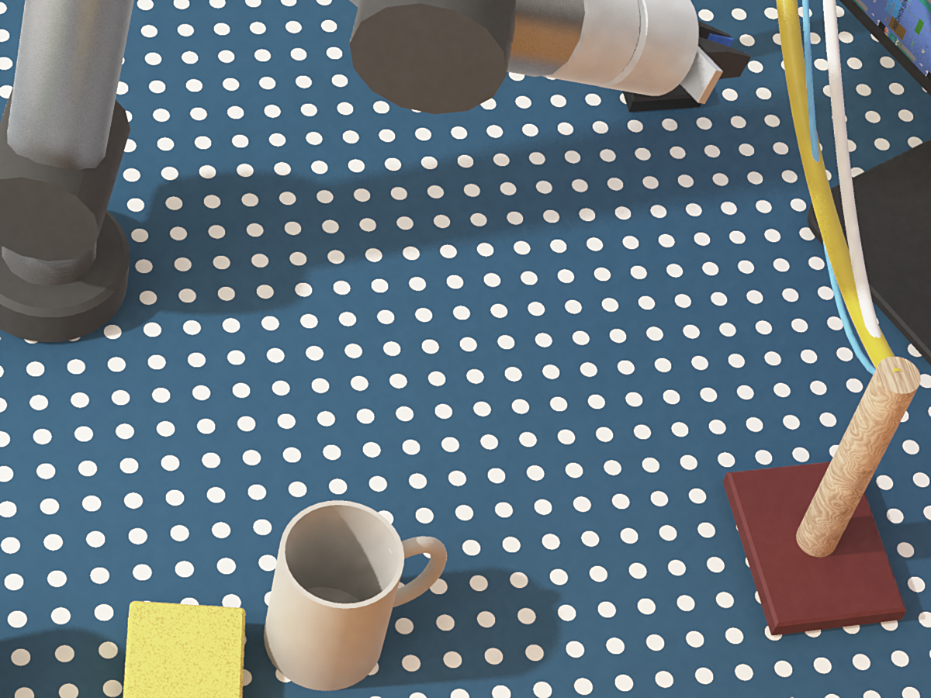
I want to know how far the spot at (850, 233) is from the camera.
(A) 8 ft
(B) 14 ft
(C) 5 ft
C
The mug at (340, 571) — depth?
(A) 4 ft
(B) 3 ft
(C) 2 ft
(D) 5 ft
D
Can you tell me which is farther away, the spot at (132, 450) or the spot at (481, 7)?
(A) the spot at (132, 450)
(B) the spot at (481, 7)
A
Work out how far the spot at (800, 177) is from the spot at (850, 233). A rough figure will do.
1 ft
I'd like to know the distance between the spot at (499, 333) and the spot at (918, 288).
(A) 1 ft
(B) 2 ft
A
